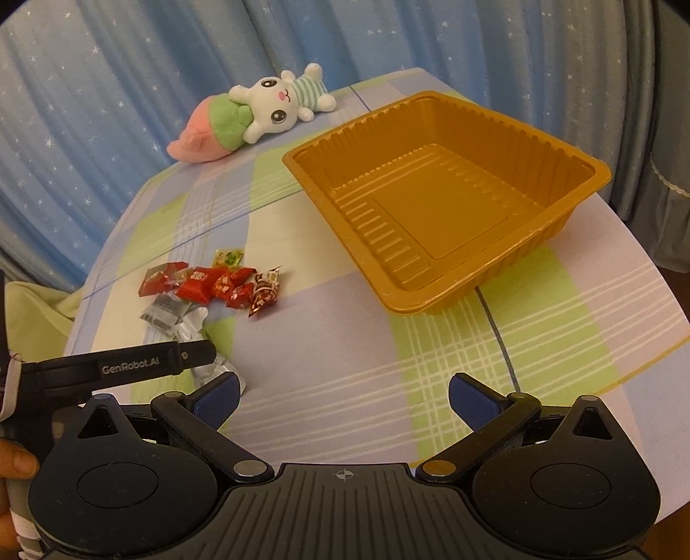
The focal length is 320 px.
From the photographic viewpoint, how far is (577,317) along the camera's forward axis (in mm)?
190

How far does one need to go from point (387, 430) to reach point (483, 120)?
0.306 m

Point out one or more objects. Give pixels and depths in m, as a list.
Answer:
- snacks [211, 284]: 0.329 m
- tray [431, 206]: 0.305 m

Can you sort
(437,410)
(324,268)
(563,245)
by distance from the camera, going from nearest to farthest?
(437,410)
(563,245)
(324,268)

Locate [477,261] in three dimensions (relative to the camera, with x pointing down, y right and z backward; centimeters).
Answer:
(-2.1, 7.6, -17.2)

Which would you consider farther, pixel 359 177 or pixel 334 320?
pixel 359 177

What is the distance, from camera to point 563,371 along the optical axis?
0.174 metres

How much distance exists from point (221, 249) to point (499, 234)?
1.007ft

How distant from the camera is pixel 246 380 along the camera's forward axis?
260 millimetres

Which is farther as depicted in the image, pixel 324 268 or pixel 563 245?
pixel 324 268

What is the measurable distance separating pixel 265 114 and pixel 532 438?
24.19 inches

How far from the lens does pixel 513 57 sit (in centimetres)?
58.6

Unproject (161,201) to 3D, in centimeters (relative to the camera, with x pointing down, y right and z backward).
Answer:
(-20.3, -38.2, -58.4)

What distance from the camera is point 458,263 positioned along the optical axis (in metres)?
0.254

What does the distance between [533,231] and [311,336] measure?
18.4cm

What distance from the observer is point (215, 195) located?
490 mm

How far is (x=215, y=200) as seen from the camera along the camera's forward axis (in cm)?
47.9

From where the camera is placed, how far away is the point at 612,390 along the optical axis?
0.495ft
